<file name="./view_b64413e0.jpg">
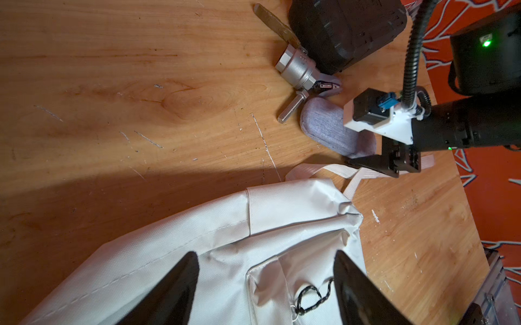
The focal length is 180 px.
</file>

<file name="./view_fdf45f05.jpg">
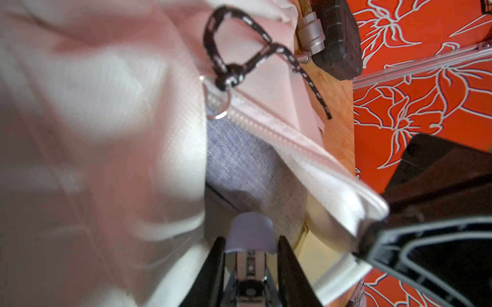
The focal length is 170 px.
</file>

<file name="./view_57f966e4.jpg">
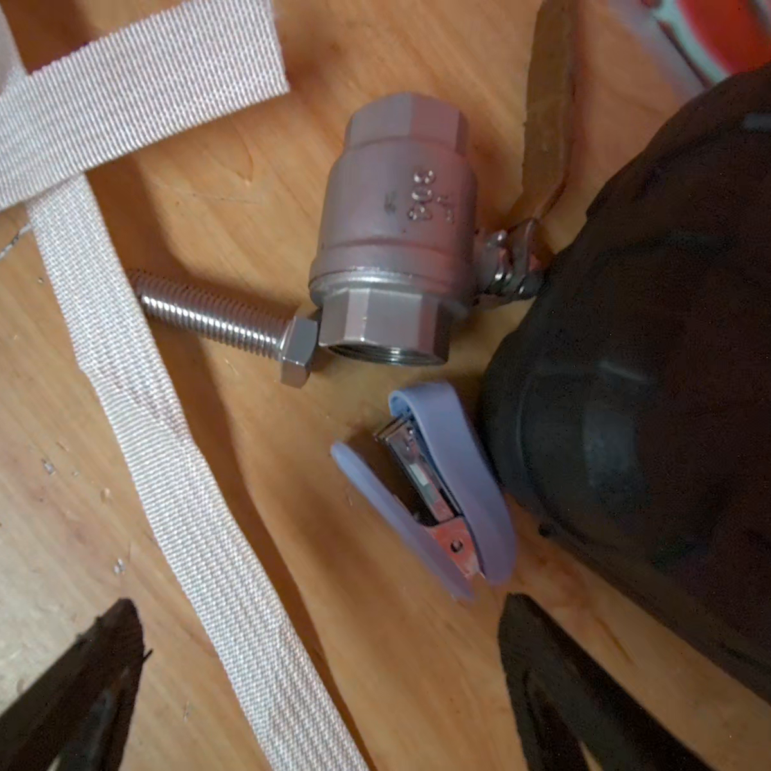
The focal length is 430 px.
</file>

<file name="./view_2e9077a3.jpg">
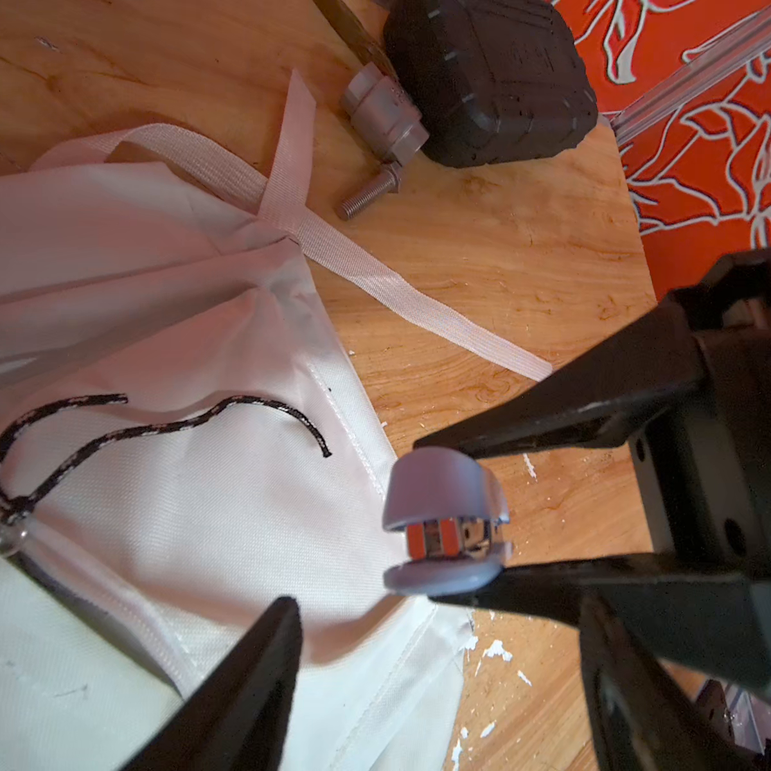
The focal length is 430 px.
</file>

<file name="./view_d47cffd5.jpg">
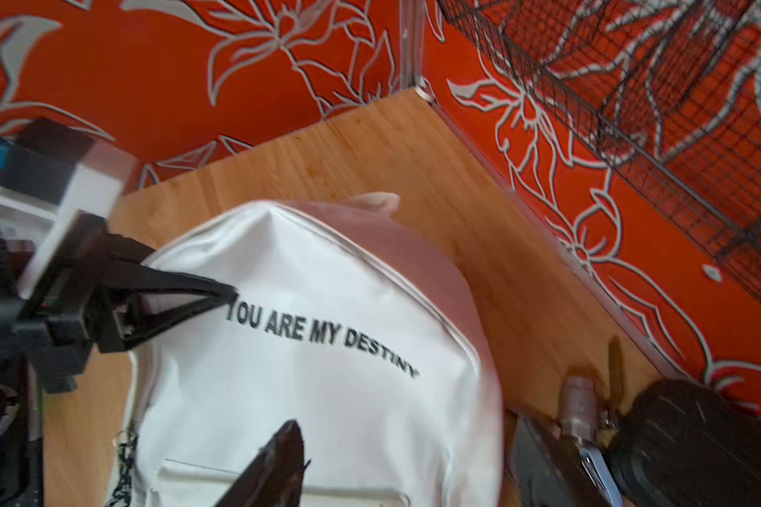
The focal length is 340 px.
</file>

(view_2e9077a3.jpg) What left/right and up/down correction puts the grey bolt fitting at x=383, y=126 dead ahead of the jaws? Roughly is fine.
4 cm left; 9 cm up.
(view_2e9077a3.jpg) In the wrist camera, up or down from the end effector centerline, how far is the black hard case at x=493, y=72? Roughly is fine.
13 cm up.
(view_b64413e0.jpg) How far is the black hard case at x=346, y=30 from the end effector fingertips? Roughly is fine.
33 cm.
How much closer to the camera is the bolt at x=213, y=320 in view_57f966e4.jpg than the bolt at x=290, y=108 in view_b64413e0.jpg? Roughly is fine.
16 cm.
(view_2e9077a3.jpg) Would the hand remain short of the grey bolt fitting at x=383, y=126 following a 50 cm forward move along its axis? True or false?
False.
